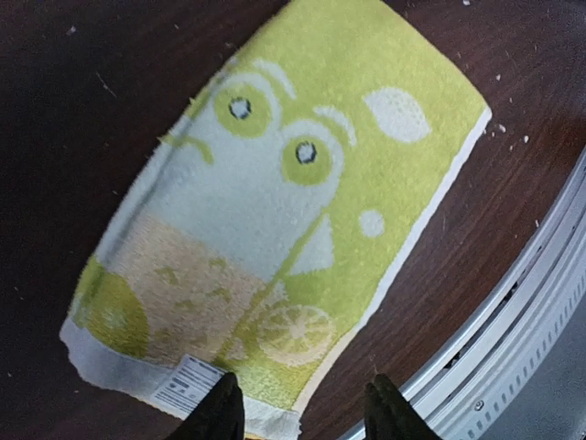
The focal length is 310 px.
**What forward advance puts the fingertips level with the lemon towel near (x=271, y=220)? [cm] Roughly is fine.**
6 cm.

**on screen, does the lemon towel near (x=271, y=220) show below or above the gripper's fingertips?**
Above.

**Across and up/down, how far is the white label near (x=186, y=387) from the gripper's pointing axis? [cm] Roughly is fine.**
Left: 6 cm, then down: 3 cm.

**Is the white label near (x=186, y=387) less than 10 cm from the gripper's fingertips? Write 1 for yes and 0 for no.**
1

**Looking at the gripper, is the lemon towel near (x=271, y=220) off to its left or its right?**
Left.

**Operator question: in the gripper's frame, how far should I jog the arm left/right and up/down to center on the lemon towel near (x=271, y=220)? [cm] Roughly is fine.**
Left: 1 cm, then up: 4 cm.

